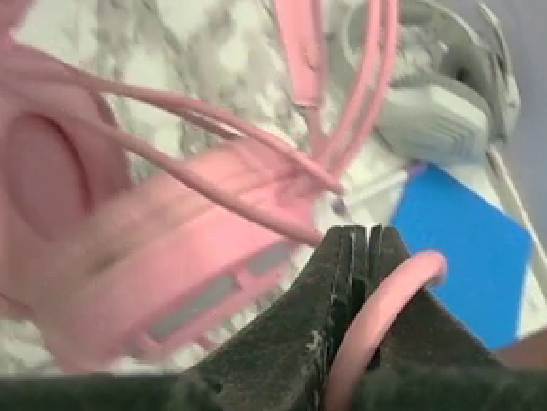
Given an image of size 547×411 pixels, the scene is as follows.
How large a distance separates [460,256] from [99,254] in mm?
536

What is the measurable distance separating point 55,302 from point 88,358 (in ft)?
0.071

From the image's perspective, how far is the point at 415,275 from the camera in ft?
0.351

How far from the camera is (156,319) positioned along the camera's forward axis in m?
0.251

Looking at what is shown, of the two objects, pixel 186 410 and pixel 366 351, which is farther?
pixel 366 351

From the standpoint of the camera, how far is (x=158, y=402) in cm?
3.6

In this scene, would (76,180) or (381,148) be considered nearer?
(76,180)

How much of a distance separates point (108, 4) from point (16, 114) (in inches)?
16.14

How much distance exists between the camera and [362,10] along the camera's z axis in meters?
0.765

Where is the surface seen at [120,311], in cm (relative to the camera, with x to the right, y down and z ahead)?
(-4.7, 3.3, 24.8)

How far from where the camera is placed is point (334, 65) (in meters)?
0.761

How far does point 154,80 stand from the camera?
2.229 feet

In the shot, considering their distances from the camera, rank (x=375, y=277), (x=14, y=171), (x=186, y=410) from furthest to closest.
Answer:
(x=14, y=171) > (x=375, y=277) > (x=186, y=410)

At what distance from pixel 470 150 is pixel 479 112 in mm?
42

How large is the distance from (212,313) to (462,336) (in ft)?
0.600

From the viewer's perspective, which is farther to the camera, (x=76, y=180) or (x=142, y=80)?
(x=142, y=80)

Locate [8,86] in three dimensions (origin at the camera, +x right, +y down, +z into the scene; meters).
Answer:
(-0.103, -0.048, 0.312)

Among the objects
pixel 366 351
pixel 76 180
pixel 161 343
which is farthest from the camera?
pixel 76 180

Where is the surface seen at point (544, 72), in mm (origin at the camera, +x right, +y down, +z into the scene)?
(291, -142, 759)

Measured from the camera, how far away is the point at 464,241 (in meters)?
0.739

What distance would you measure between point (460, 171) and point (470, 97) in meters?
0.117

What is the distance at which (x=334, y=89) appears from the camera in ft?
2.510

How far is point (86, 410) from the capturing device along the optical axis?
1.38 inches
